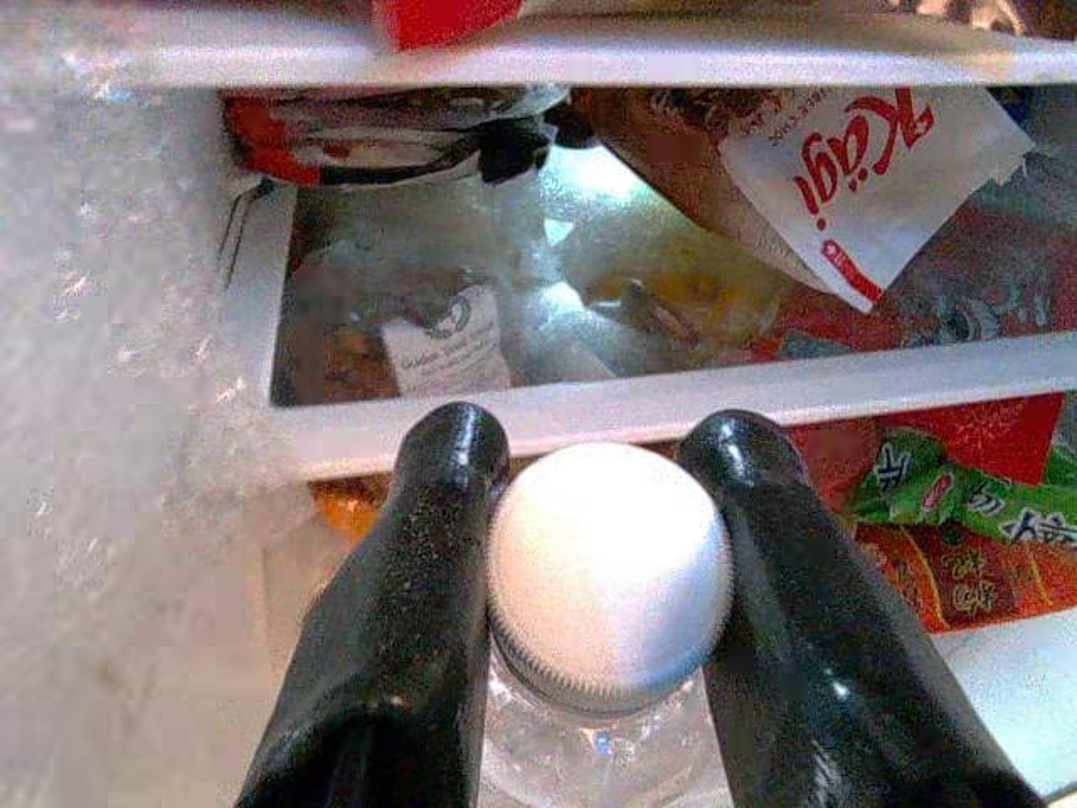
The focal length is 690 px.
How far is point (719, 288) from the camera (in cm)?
46.2
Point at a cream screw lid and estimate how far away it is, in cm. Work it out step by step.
Pixel: (611, 563)
Opposite edges: (610, 445), (610, 712)
Size in pixels = 712 - 445 = 267 px
Actual size ≈ 3.1 cm
Distance = focal length · actual size / size in pixels = 690 · 3.1 / 267 = 8.0 cm
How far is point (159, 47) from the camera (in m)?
0.154
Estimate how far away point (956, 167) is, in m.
0.375
